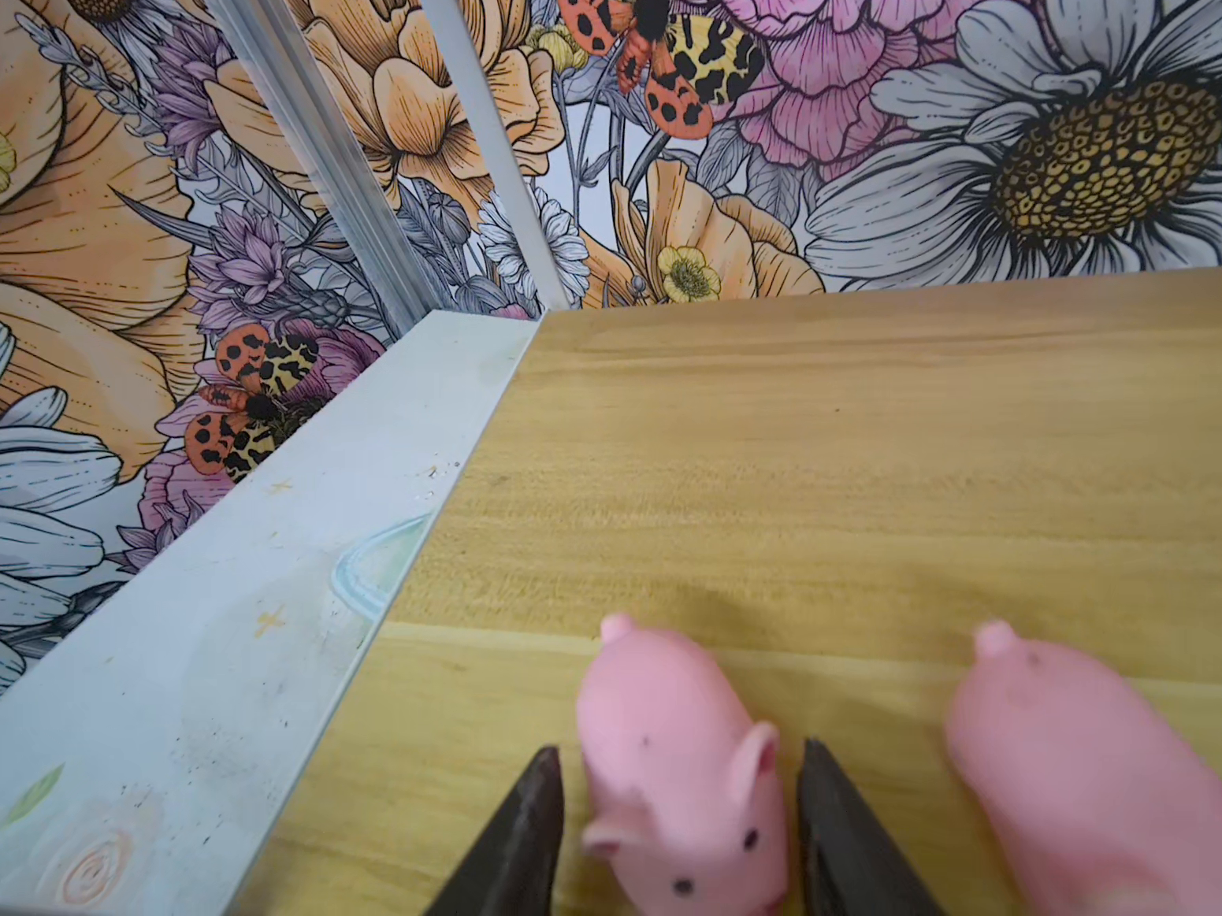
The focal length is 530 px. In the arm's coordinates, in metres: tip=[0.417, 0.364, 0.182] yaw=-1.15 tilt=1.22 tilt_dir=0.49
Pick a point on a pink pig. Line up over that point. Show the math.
Pink pig: pixel (676, 822)
Going straight down, the gripper lands at: (674, 774)
Error right in the picture ~ 0.003 m
Error up in the picture ~ -0.009 m
Picture right, in the arm's axes = (cos(yaw), sin(yaw)) = (cos(-1.15), sin(-1.15)) = (0.408, -0.913)
Picture up, in the arm's axes = (-sin(yaw), cos(yaw)) = (0.913, 0.408)
Move = error right * picture right + error up * picture up = 0.003 * (0.408, -0.913) + (-0.009) * (0.913, 0.408) = (-0.007, -0.006) m
Target = tip + move = (0.417, 0.364) + (-0.007, -0.006) = (0.410, 0.358) m
Distance to move = sqrt((-0.007)**2 + (-0.006)**2) = 0.009 m
Already lined up (within 0.02 m)? 0.009 < 0.02, so yes
